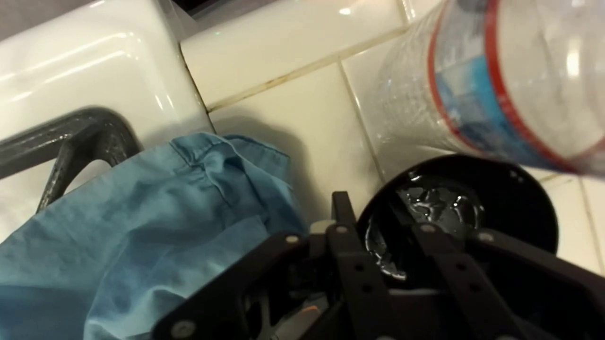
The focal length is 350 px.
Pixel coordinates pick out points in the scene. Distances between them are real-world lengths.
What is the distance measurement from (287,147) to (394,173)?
0.217ft

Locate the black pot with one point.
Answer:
(513, 207)

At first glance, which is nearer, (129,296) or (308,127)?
(129,296)

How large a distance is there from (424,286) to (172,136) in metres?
0.16

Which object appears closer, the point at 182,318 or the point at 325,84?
the point at 182,318

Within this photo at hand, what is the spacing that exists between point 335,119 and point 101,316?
0.15 m

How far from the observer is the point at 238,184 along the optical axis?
202 millimetres

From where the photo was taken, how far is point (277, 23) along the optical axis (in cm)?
19.2

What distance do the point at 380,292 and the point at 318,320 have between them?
0.056 feet

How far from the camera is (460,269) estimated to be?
96 mm

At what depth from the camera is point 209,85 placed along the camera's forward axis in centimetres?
19.6

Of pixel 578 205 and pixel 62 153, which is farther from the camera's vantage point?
pixel 578 205

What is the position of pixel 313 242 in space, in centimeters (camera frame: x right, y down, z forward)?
(0.3, 2.6, 12.7)

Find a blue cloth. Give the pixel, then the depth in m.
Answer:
[155, 227], 0.202 m

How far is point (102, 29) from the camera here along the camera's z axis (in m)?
0.19

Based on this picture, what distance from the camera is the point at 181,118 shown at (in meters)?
0.20

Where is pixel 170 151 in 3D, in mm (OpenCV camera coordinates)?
(-69, -11, 180)

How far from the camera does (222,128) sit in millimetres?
200

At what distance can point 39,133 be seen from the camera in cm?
19.7
